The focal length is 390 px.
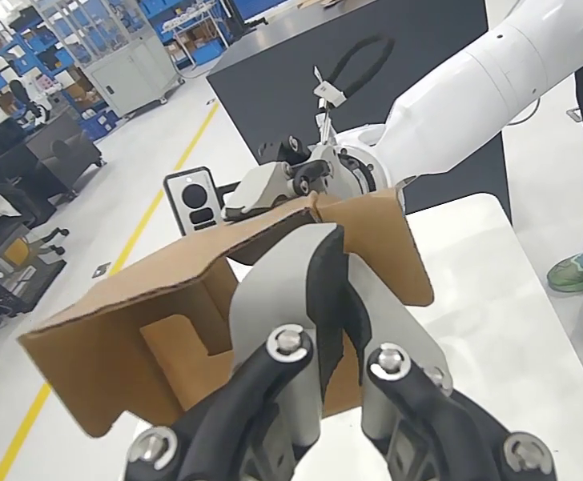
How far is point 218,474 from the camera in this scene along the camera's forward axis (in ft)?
0.215

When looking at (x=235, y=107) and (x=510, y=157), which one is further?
(x=510, y=157)

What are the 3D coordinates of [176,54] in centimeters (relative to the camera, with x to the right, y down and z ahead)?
(-191.5, -310.5, 673.1)

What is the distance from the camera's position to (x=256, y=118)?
1127 mm

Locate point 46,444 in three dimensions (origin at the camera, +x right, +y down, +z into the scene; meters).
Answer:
(-1.038, 0.862, 1.641)

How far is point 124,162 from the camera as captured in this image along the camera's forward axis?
14.348 feet

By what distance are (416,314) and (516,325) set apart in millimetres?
121

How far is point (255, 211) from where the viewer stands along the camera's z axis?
0.195 meters

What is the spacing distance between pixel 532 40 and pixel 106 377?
381 millimetres

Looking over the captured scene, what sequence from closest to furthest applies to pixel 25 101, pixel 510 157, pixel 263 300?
pixel 263 300, pixel 510 157, pixel 25 101

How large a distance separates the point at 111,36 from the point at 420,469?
6.942 m

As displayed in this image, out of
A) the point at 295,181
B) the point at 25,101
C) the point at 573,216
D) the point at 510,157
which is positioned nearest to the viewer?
the point at 295,181

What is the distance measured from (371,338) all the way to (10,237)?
129.21 inches

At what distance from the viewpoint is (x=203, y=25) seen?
6581mm

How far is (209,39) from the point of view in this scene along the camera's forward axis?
6.704m

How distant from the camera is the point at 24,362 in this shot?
220.7cm

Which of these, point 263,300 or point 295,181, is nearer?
point 263,300

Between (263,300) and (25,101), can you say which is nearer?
(263,300)

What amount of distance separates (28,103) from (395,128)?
5133 millimetres

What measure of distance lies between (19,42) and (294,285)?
7.782 meters

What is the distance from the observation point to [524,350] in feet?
1.256

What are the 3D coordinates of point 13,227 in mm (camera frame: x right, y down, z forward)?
(-1931, -87, 2821)

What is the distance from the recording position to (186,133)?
162.16 inches
